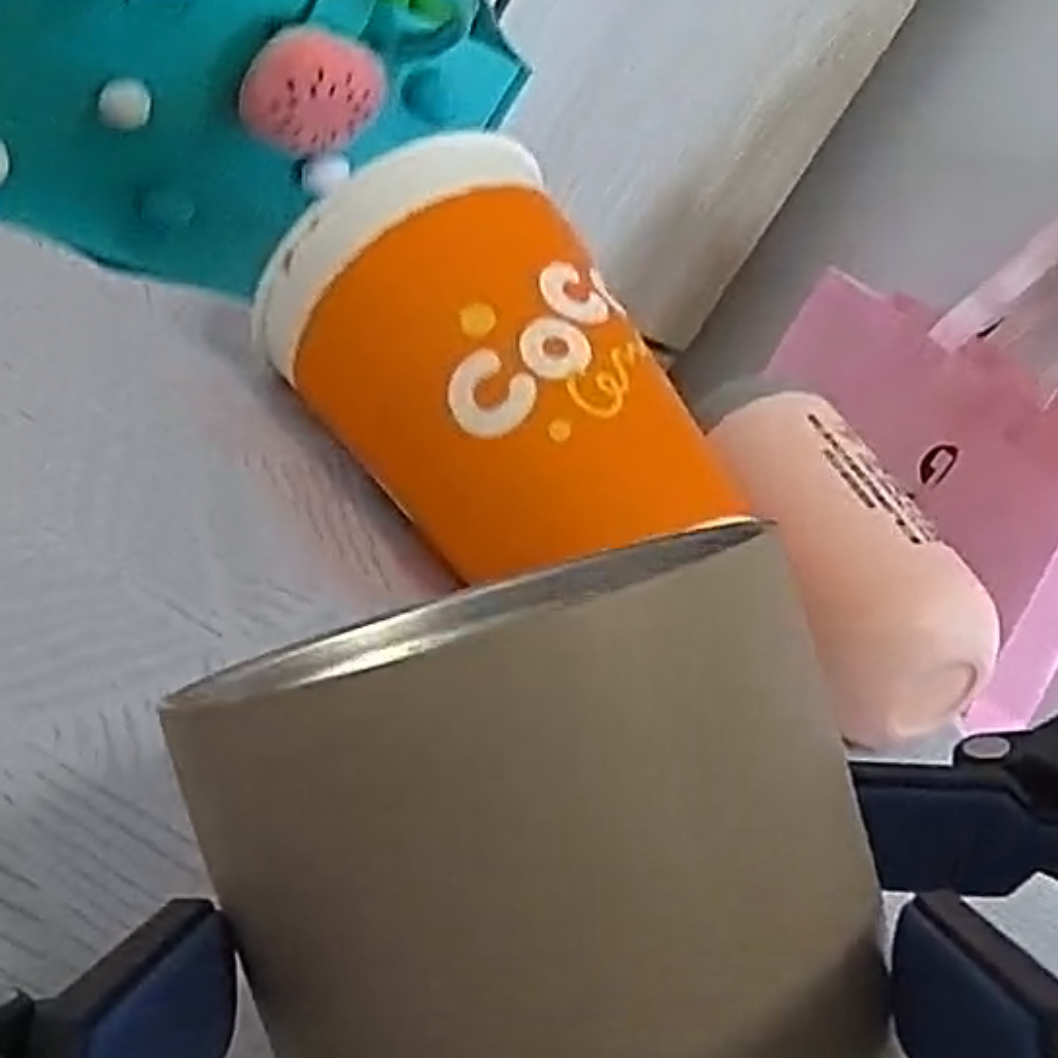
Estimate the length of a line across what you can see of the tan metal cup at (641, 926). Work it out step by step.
Physical size ≈ 6.5 cm
Edge pixels: (267, 1029), (871, 864)
Size in the image = √((871 - 267)² + (1029 - 864)²) = 626 px
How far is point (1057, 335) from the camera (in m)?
0.951
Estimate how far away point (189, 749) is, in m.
0.145
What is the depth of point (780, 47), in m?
1.113
